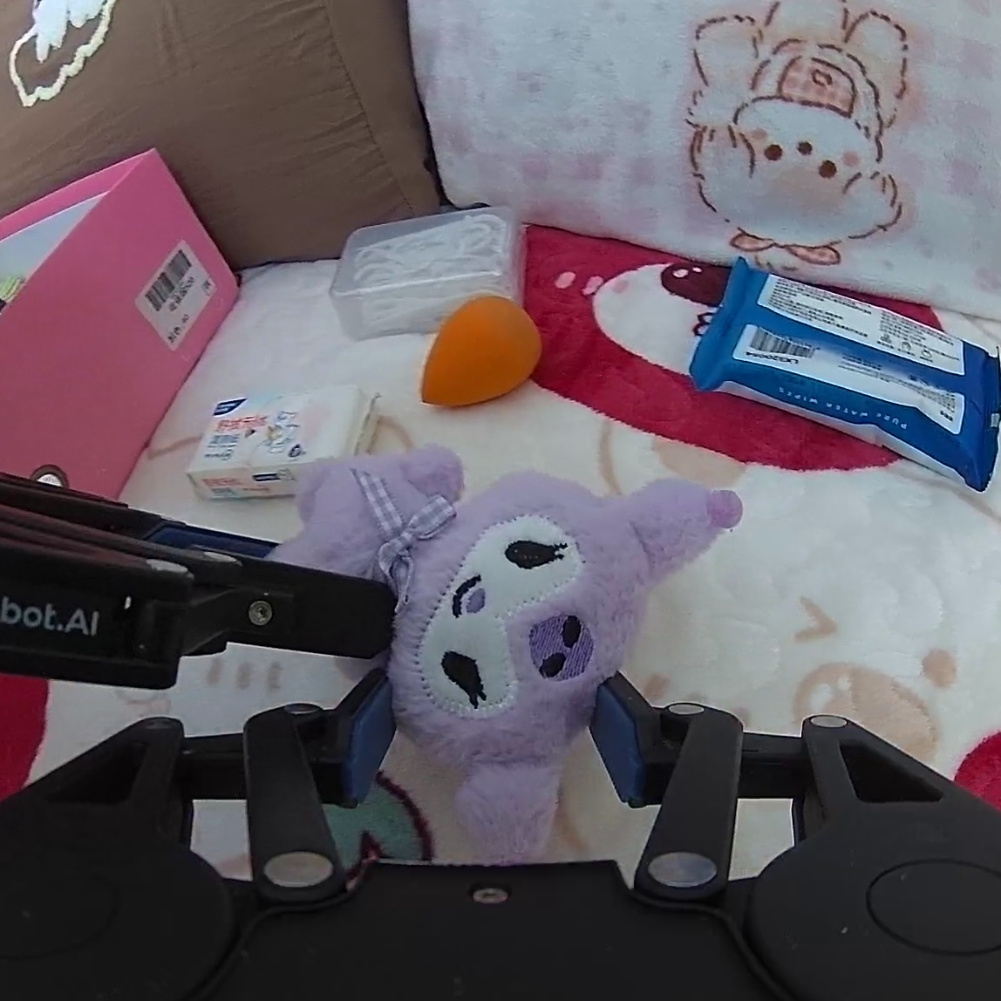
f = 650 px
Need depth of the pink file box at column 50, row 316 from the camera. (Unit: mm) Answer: ~231 mm
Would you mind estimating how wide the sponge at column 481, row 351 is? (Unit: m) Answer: ~0.043 m
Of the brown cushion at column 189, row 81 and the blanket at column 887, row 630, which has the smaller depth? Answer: the blanket
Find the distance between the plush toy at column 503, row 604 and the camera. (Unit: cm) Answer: ~13.4 cm
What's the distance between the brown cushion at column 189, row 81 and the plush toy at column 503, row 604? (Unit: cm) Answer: ~33.3 cm
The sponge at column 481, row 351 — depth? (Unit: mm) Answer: ~246 mm
